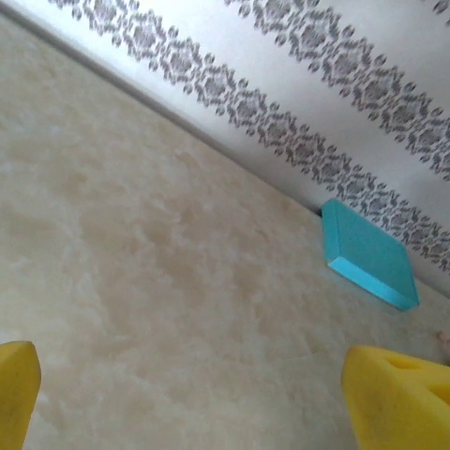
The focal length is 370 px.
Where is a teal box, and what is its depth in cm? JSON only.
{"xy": [367, 258], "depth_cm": 61.6}
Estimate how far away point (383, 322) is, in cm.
60.5
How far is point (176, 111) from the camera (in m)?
0.58
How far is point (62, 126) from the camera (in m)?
0.44
